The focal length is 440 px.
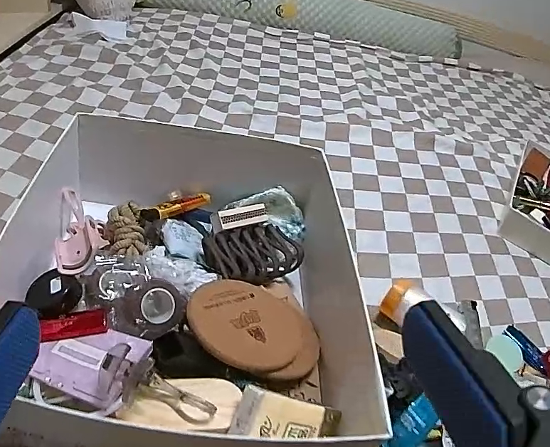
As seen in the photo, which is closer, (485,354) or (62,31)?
(485,354)

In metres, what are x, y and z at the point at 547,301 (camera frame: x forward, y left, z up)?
(0.488, -0.360, -0.109)

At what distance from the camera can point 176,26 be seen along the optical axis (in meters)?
0.90

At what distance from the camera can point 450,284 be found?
0.49 metres

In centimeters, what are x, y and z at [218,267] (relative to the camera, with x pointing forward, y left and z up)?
(39.5, 5.1, -4.0)

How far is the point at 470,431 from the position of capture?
8.1 cm

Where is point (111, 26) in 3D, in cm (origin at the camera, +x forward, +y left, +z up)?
(80.8, 33.9, 41.3)

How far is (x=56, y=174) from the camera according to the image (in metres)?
0.37

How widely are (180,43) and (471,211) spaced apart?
0.65 meters

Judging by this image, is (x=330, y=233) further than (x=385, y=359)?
Yes

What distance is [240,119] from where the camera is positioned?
66.9 centimetres

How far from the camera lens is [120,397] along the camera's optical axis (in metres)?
0.26

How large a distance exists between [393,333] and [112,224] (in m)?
0.30

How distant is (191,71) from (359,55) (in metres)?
0.43

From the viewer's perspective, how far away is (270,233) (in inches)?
17.55

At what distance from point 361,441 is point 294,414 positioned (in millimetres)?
59

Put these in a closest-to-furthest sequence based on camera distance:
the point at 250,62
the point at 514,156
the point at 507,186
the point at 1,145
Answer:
the point at 1,145 → the point at 507,186 → the point at 514,156 → the point at 250,62

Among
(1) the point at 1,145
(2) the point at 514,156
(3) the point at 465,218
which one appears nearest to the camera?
(1) the point at 1,145

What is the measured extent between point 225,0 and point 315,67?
1.078 ft

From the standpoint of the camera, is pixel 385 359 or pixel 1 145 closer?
pixel 385 359

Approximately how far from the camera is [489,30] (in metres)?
1.16

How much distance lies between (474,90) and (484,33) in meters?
0.38

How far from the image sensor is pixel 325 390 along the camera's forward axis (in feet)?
1.10
